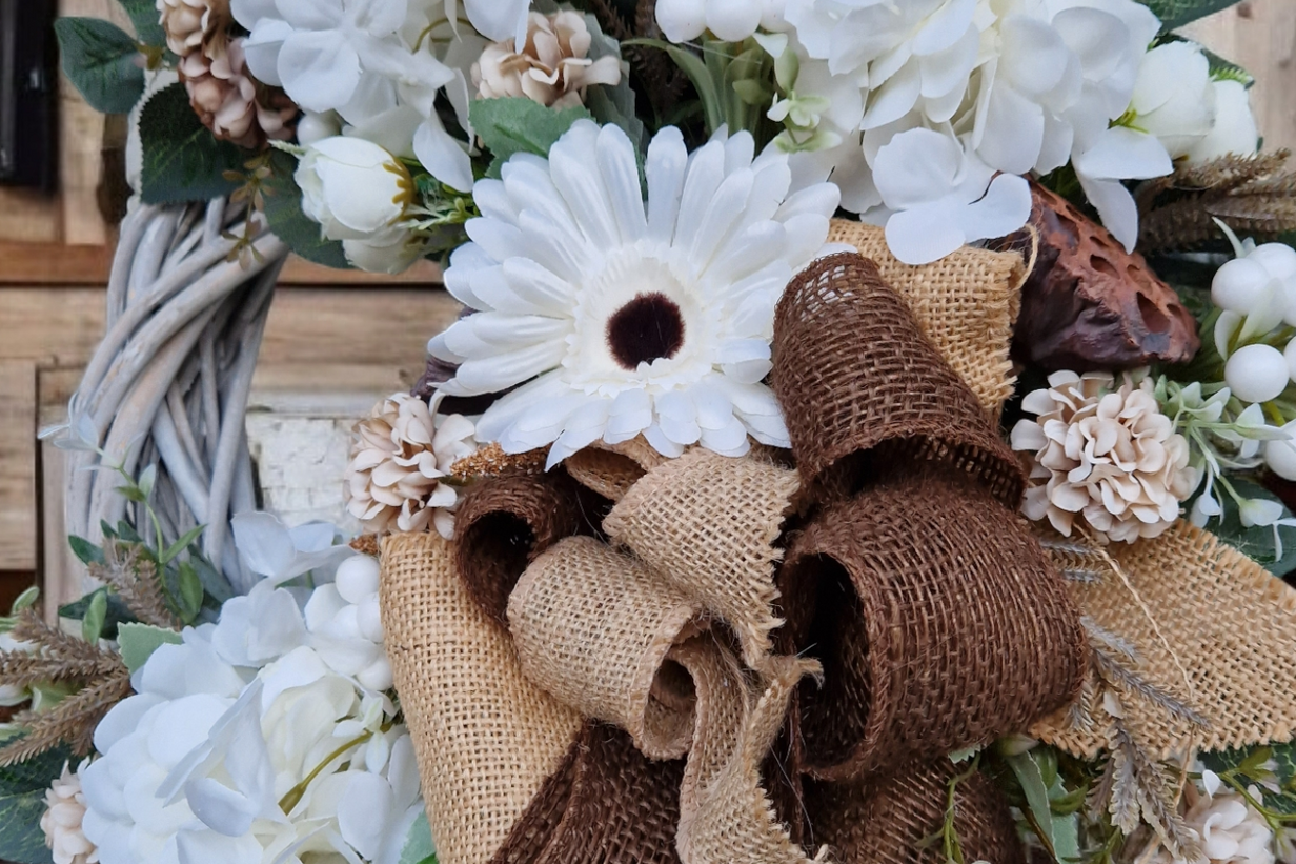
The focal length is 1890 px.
Weighing the burlap bow against the brown burlap ribbon loop at column 924, row 626 for camera distance, the nearer is the brown burlap ribbon loop.
The segment joining the white hydrangea bloom at column 260, row 788 and the cream hydrangea flower at column 971, row 48 has a length of 25.2 cm.
The cream hydrangea flower at column 971, row 48 sits 46.4 cm from the camera.
